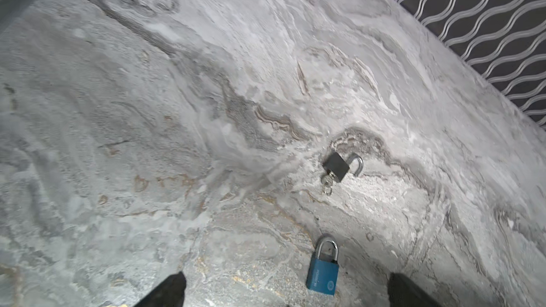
Question: If horizontal pixel positions are counted from the image's right edge, is the blue padlock's value smaller or larger than the gripper's?
(1) smaller
(2) larger
Answer: 1

Question: Is the silver shackle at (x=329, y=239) in the direction the gripper goes when it moves right in the camera image?
(1) yes
(2) no
Answer: 1

